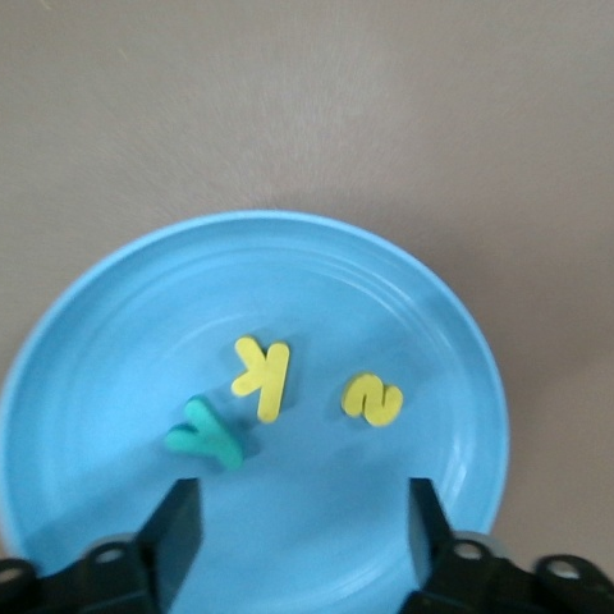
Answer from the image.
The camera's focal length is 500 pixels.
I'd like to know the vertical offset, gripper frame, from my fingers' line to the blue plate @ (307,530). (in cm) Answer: Roughly 3.9cm down.
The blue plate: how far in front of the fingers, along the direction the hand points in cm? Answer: Around 5.2cm forward.
